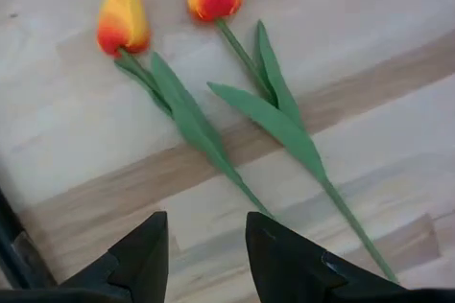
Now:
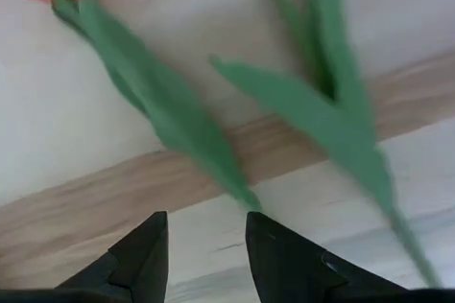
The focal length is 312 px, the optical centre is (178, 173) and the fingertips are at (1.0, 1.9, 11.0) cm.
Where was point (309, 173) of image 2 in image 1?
[273, 157]
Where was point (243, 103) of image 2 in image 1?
[226, 114]
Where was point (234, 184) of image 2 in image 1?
[225, 165]
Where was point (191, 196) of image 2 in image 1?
[196, 178]
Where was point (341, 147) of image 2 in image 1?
[287, 137]
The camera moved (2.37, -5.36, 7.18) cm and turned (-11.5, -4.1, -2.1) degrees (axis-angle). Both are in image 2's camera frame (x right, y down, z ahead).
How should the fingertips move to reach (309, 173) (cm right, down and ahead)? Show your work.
Same point in image 1: (273, 157)
Lens distortion: small
Corrected for the turn = (273, 157) rotated by (11.5, 4.1, 2.1) degrees = (303, 96)
Shift in y = 96 - 173 = -77 px
Pixels from centre = 96 - 173 = -77 px
Depth = (focal length × move down - pixels from centre × move ahead) / shift = (312 × (-5.36) - (-77) × 7.18) / (-77) = (-1672.32 - (-552.86)) / (-77) = -1119.46 / (-77) = 14.5 cm
Right of the camera = (x - centre x) × depth / focal length = (309 - 178) × 14.5 / 312 = 6.1 cm
Down from the camera = (y - centre y) × depth / focal length = (173 - 173) × 14.5 / 312 = 0.0 cm
From the fingertips = (right, down, depth) - fingertips = (6.1, 0.0, 14.5) - (1.0, 1.9, 11.0) = (5.1, -1.9, 3.5) cm
Between the fingers? no
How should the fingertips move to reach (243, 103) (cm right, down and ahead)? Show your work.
Same point in image 1: (226, 114)
Lens distortion: small
Corrected for the turn = (226, 114) rotated by (11.5, 4.1, 2.1) degrees = (256, 47)
Shift in y = 47 - 103 = -56 px
Pixels from centre = 47 - 173 = -126 px
Depth = (focal length × move down - pixels from centre × move ahead) / shift = (312 × (-5.36) - (-126) × 7.18) / (-56) = (-1672.32 - (-904.68)) / (-56) = -767.64 / (-56) = 13.7 cm
Right of the camera = (x - centre x) × depth / focal length = (243 - 178) × 13.7 / 312 = 2.9 cm
Down from the camera = (y - centre y) × depth / focal length = (103 - 173) × 13.7 / 312 = -3.1 cm
From the fingertips = (right, down, depth) - fingertips = (2.9, -3.1, 13.7) - (1.0, 1.9, 11.0) = (1.9, -5.0, 2.7) cm
Between the fingers? no
